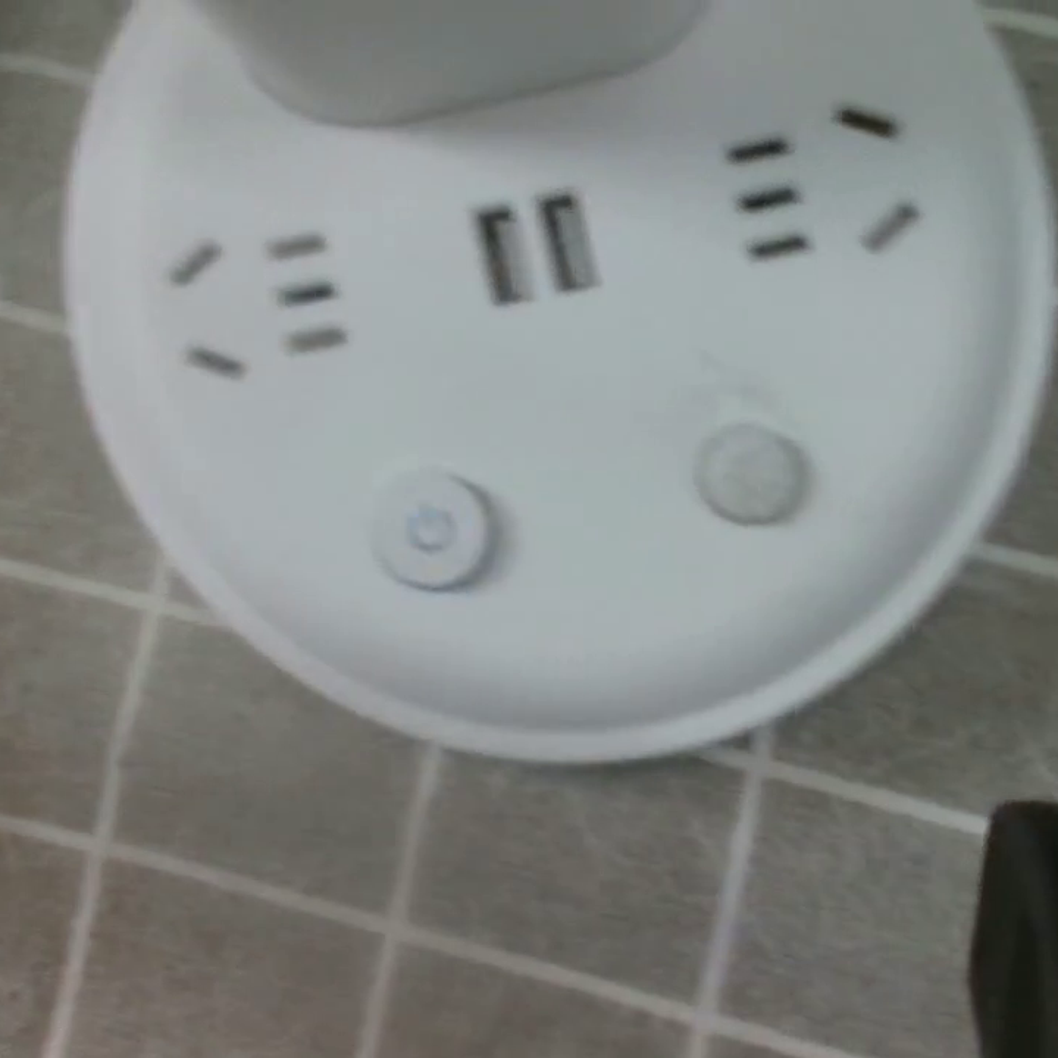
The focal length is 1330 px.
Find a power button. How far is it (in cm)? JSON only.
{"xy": [429, 504], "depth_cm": 17.3}
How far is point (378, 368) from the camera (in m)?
0.177
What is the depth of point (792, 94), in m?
0.174
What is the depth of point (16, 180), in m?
0.211
